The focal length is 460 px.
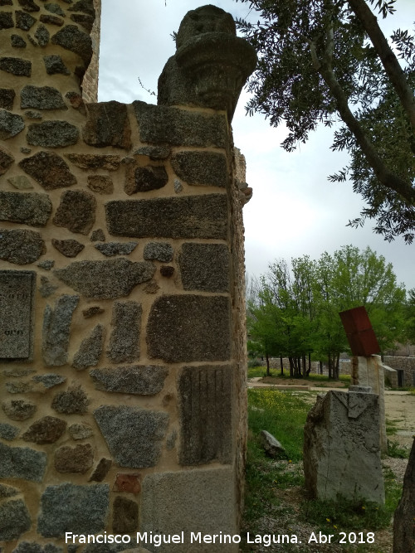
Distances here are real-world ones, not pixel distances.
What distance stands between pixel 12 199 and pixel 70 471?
4.89ft

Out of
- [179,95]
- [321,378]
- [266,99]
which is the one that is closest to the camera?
[179,95]

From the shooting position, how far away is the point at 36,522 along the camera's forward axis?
2311 millimetres

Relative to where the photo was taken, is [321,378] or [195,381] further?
[321,378]

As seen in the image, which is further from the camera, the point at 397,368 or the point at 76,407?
the point at 397,368

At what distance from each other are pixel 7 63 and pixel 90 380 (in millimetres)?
1840

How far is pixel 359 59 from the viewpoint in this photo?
227 inches

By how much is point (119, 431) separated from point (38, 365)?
56cm

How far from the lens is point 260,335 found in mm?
24688

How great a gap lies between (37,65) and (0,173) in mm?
671

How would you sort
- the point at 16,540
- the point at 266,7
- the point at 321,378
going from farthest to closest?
the point at 321,378, the point at 266,7, the point at 16,540

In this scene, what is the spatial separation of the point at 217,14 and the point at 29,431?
107 inches

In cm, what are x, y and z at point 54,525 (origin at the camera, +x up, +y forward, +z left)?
(-127, 232, 78)

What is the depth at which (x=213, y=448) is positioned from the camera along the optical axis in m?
2.50

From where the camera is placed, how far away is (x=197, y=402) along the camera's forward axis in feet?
8.23

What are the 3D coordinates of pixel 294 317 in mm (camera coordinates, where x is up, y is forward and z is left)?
(-2175, 23859, -4547)

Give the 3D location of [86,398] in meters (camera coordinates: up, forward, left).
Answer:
(-0.65, 2.43, 0.64)

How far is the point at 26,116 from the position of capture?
2.58m

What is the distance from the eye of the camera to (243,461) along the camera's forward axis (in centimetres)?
489

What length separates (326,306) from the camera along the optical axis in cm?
2355

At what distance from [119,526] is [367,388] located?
149 inches

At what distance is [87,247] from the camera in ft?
8.36

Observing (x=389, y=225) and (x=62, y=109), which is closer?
(x=62, y=109)
